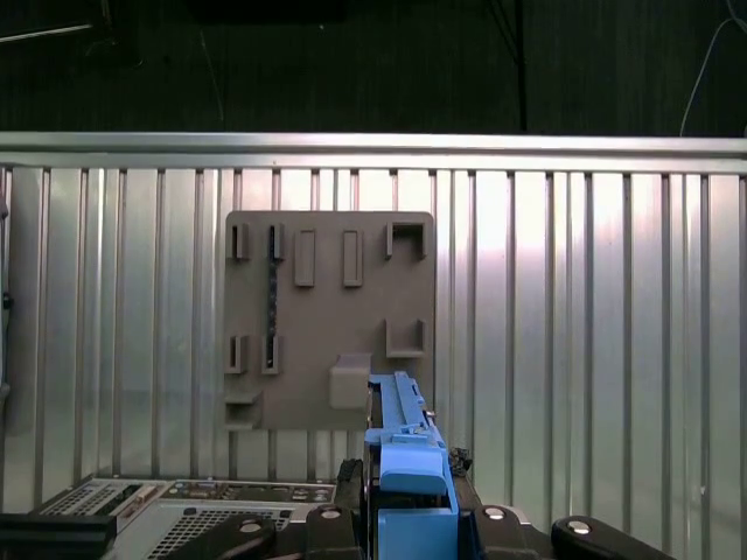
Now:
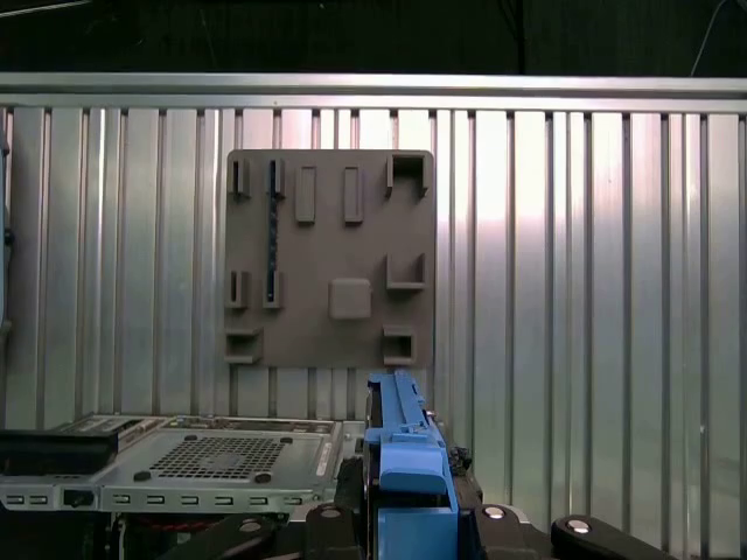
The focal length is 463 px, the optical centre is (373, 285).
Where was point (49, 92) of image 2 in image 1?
[48, 151]
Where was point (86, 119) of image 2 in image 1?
[85, 179]
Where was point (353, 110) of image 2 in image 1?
[352, 170]
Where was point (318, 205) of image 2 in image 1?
[317, 269]
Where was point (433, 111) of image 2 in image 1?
[433, 171]
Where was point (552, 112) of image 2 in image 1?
[553, 172]
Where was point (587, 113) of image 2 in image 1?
[588, 173]
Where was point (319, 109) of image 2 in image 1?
[318, 169]
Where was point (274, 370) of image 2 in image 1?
[274, 432]
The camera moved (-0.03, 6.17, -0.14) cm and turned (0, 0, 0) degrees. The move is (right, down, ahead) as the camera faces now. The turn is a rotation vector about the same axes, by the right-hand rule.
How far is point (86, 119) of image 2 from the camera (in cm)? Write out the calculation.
In image 1: (85, 179)
Lens distortion: small
Without the rotation = (85, 179) rotated by (0, 0, 0) degrees = (85, 179)
Parallax in y = 179 - 119 = 60 px
Pixels from centre = 179 - 285 = -106 px
Depth = (focal length * move down - pixels from centre * move ahead) / parallax = (463 * 6.17 - (-106) * (-0.14)) / 60 = (2856.71 - 14.84) / 60 = 2841.87 / 60 = 47.4 cm
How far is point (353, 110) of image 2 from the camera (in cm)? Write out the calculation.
In image 1: (352, 170)
Lens distortion: small
Without the rotation = (352, 170) rotated by (0, 0, 0) degrees = (352, 170)
Parallax in y = 170 - 110 = 60 px
Pixels from centre = 170 - 285 = -115 px
Depth = (focal length * move down - pixels from centre * move ahead) / parallax = (463 * 6.17 - (-115) * (-0.14)) / 60 = (2856.71 - 16.1) / 60 = 2840.61 / 60 = 47.3 cm
